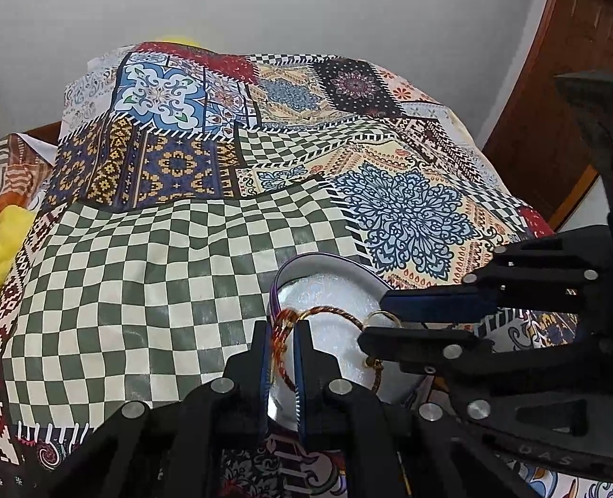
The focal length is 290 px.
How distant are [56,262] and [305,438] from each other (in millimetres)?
192

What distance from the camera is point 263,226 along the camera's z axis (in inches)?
8.15

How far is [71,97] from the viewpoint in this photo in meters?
0.28

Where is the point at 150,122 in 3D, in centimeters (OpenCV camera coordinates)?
(-18.1, -15.1, 28.6)

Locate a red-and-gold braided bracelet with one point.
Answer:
(333,313)

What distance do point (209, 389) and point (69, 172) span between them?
0.32 meters

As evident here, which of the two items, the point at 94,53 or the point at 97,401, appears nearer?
the point at 97,401

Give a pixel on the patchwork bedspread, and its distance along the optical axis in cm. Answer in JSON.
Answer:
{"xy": [170, 264], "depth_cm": 17.3}

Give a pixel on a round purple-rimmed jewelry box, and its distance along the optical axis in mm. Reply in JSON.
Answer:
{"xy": [284, 277], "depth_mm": 161}

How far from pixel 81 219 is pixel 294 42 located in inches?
48.53

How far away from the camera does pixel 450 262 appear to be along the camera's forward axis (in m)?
0.21

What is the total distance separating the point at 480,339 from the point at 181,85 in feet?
1.40

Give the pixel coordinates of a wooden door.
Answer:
(569,108)

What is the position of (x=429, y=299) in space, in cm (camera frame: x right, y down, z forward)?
(5.8, 2.3, 12.6)

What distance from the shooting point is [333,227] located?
0.21 m

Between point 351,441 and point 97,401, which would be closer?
point 351,441

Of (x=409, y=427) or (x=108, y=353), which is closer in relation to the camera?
(x=409, y=427)

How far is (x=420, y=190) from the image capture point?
0.27 meters

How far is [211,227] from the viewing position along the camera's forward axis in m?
0.21

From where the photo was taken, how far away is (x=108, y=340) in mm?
128

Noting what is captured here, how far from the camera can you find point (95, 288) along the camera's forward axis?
0.14 meters
